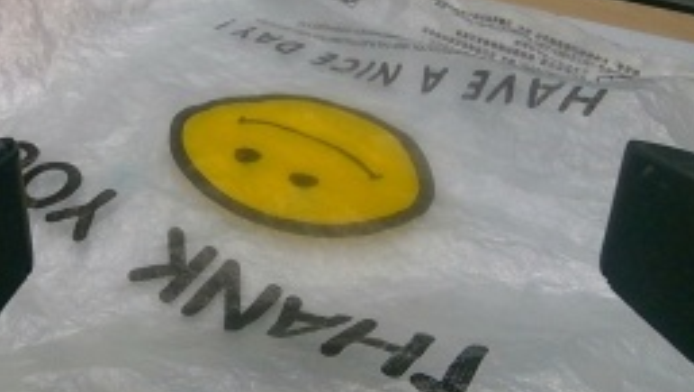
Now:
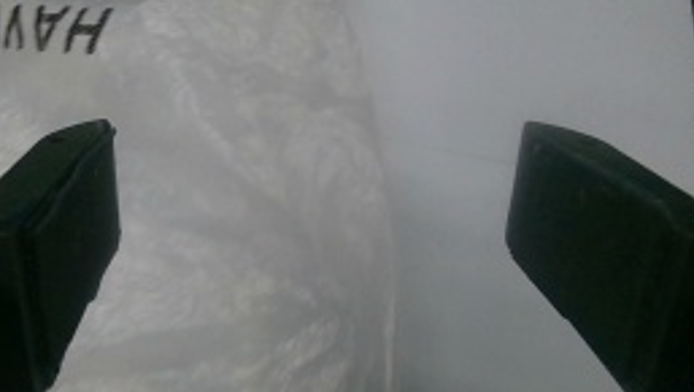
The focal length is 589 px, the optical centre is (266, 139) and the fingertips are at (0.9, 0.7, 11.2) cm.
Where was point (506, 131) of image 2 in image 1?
out of view
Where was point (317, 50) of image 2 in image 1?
out of view
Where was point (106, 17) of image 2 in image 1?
[602, 94]
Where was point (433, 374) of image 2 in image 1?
out of view
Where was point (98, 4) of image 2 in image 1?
[589, 85]
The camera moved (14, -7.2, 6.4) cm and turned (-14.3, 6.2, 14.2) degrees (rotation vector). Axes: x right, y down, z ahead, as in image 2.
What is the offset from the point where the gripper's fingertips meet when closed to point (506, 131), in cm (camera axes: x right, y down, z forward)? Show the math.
In image 1: out of view, so can't triangulate
Depth by eye ~ 17.2 cm
Right of the camera = (x - centre x) * depth / focal length = (506 - 266) * 17.2 / 589 = 7.0 cm
Down from the camera = (y - centre y) * depth / focal length = (131 - 139) * 17.2 / 589 = -0.2 cm
Offset = (right, down, depth) - fingertips = (7.0, -0.2, 17.2) - (0.9, 0.7, 11.2) = (6.1, -0.9, 6.0) cm
Between the fingers? no
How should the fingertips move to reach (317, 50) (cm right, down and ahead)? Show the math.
In image 1: out of view, so can't triangulate
Depth by eye ~ 16.5 cm
Right of the camera = (x - centre x) * depth / focal length = (317 - 266) * 16.5 / 589 = 1.4 cm
Down from the camera = (y - centre y) * depth / focal length = (50 - 139) * 16.5 / 589 = -2.5 cm
Offset = (right, down, depth) - fingertips = (1.4, -2.5, 16.5) - (0.9, 0.7, 11.2) = (0.5, -3.2, 5.3) cm
Between the fingers? no
